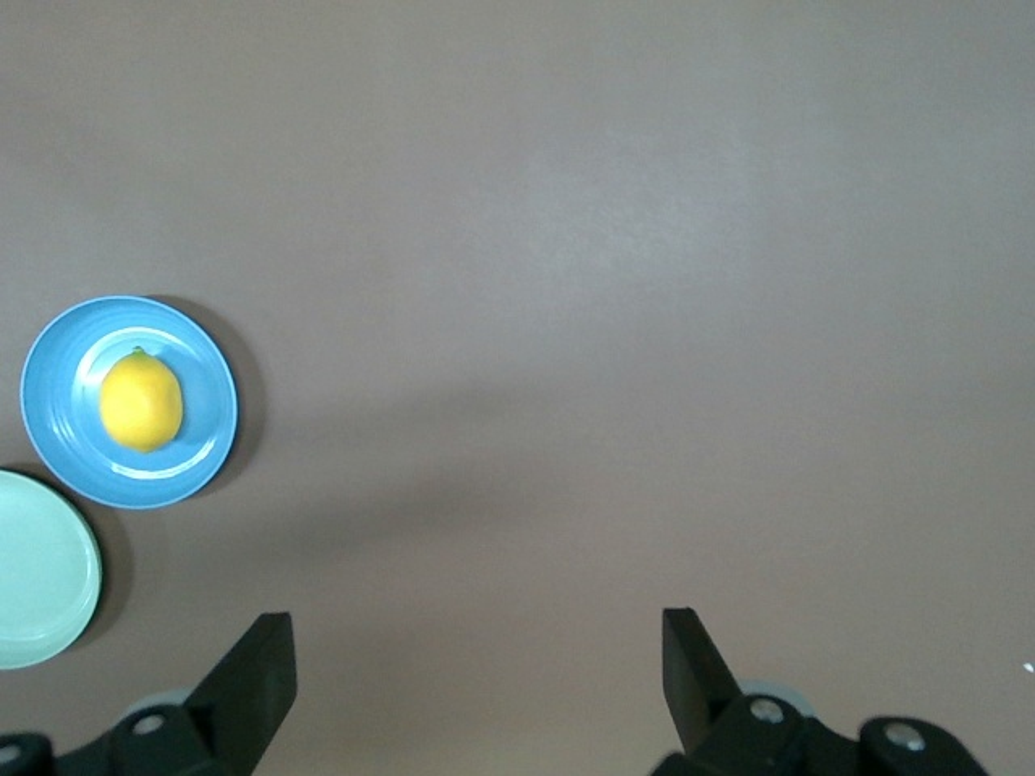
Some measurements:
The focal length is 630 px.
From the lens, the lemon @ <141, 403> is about 21 inches away.
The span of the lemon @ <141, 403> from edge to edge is 3 inches.
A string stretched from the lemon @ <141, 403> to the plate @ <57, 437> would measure 5 inches.
